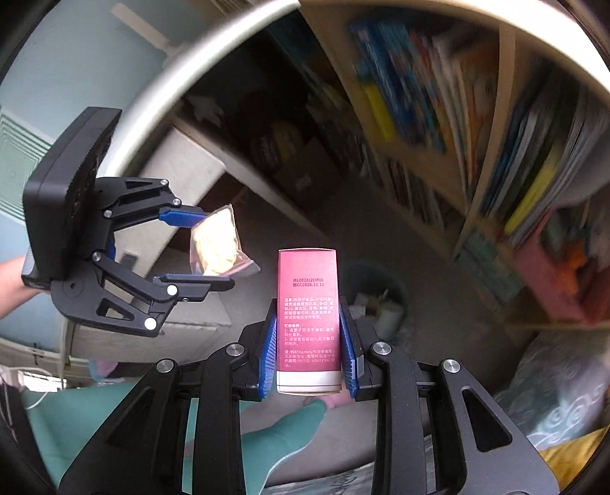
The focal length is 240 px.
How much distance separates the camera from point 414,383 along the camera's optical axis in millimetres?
59

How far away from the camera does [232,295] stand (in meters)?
1.004

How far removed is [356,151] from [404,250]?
36.5cm

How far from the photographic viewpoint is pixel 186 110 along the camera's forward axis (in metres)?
0.348

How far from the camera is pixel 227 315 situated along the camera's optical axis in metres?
0.981

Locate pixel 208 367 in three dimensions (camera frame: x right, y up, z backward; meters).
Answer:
(-0.034, -0.041, -0.067)

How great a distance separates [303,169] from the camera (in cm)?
73.7

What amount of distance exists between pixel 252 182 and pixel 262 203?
0.575 metres

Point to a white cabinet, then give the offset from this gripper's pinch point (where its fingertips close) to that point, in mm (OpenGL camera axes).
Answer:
(183, 175), offset (-203, 153, -198)

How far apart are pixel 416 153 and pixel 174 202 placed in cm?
44.8

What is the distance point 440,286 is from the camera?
652 mm

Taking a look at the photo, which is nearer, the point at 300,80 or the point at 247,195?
the point at 300,80

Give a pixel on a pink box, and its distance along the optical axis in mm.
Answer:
[307, 274], 107 mm

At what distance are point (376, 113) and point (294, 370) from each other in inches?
18.54

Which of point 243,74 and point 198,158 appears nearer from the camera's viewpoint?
point 198,158

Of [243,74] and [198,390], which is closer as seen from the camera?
[198,390]

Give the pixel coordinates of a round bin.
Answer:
(381, 300)

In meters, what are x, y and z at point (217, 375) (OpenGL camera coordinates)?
(-0.029, -0.041, -0.064)

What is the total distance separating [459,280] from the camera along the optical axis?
62.6 cm

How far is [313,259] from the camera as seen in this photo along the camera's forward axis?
0.109 meters
